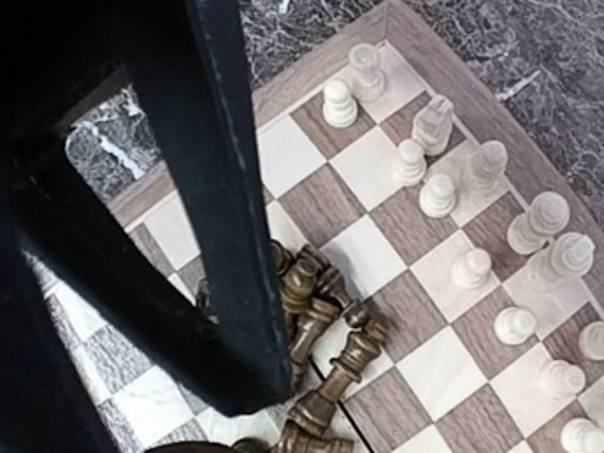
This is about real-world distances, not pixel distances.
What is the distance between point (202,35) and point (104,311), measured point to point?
Around 0.05 m, point to point.
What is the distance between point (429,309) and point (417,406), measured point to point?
Around 0.04 m, point to point.
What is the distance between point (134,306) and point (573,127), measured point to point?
Around 0.27 m, point to point.
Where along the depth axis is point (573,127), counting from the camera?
0.30 m from the camera.
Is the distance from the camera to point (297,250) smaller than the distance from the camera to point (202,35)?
no
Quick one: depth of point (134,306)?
The depth is 0.10 m.
